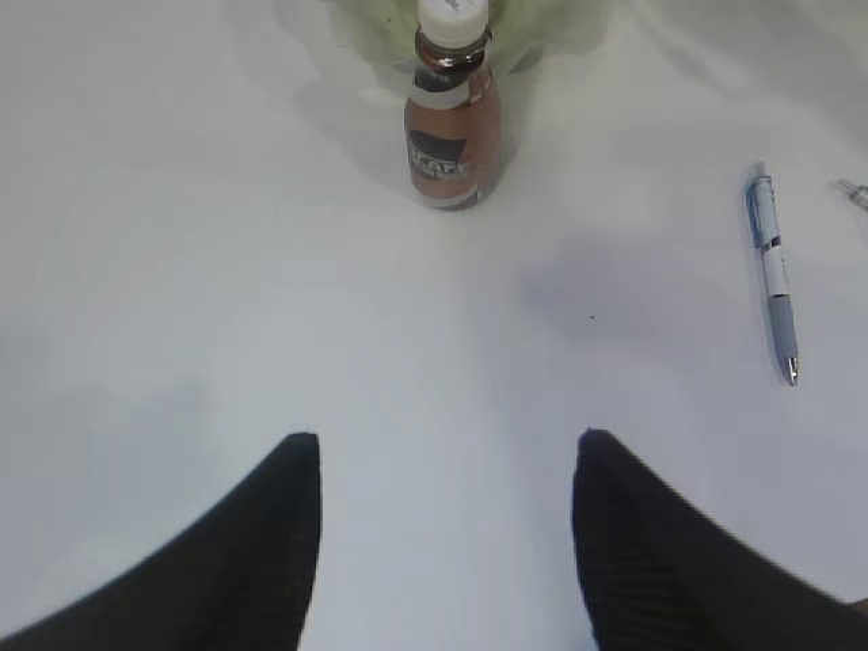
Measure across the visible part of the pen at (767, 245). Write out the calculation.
Physical size ~ 14.9 cm
Opposite edges: (755, 165), (790, 383)
Size in pixels = sqrt((790 - 755)**2 + (383 - 165)**2) = 221 px
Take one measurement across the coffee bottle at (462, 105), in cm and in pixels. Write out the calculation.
Physical size ~ 5.2 cm
Opposite edges: (406, 105), (499, 105)
Size in pixels = 499 - 406 = 93 px
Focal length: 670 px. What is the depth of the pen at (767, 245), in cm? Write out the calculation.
Depth = focal length * physical size / size in pixels = 670 * 14.9 / 221 = 45.2 cm
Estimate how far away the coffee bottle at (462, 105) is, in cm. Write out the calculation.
Depth = focal length * physical size / size in pixels = 670 * 5.2 / 93 = 37.5 cm
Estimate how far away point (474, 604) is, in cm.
37.3
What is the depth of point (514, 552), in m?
0.380
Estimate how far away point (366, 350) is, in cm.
41.9
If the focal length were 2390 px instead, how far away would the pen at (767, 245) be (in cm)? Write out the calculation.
Depth = focal length * physical size / size in pixels = 2390 * 14.9 / 221 = 161.1 cm
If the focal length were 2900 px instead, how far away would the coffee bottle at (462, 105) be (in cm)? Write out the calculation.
Depth = focal length * physical size / size in pixels = 2900 * 5.2 / 93 = 162.2 cm
